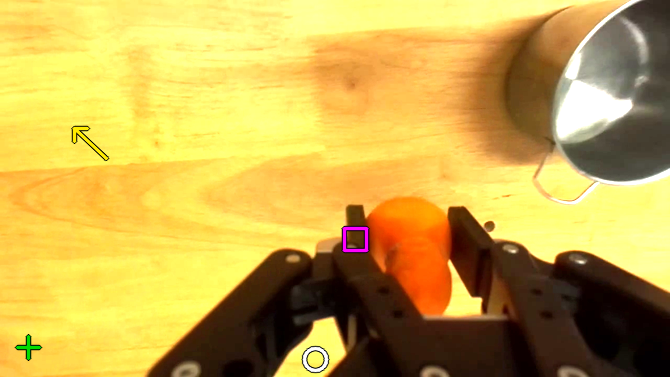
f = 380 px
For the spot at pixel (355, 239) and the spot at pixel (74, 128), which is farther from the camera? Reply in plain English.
It's the spot at pixel (74, 128).
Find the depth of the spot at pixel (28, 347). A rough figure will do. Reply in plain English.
About 343 millimeters.
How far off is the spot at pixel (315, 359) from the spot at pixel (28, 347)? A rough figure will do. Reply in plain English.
~256 millimeters
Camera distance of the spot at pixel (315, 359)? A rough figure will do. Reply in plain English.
The spot at pixel (315, 359) sits about 349 millimeters away.
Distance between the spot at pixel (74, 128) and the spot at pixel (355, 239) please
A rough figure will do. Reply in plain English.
Just about 236 millimeters.
